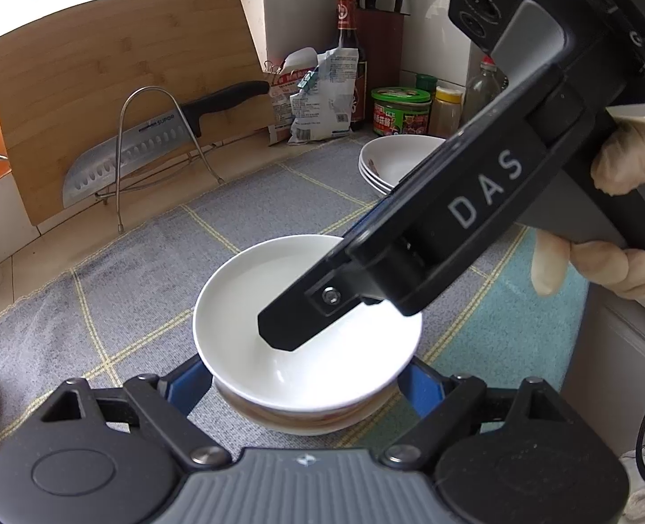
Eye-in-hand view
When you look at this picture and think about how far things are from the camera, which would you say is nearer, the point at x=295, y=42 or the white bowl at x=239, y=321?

Weighing the point at x=295, y=42 against the white bowl at x=239, y=321 for camera distance, the nearer is the white bowl at x=239, y=321.

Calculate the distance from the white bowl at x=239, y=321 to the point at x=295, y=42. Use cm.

The distance from the white bowl at x=239, y=321 to the point at x=295, y=42 is 53 cm.

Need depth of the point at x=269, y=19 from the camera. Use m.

The distance from the camera to the point at x=269, y=19 is 0.44 m.

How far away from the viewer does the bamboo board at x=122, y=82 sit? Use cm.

In this image, the depth of the bamboo board at x=122, y=82 is roughly 29 cm.

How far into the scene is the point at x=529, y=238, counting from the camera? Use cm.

From where the picture was taken, the point at x=529, y=238 is about 34 cm away.

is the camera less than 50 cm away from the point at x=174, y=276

yes

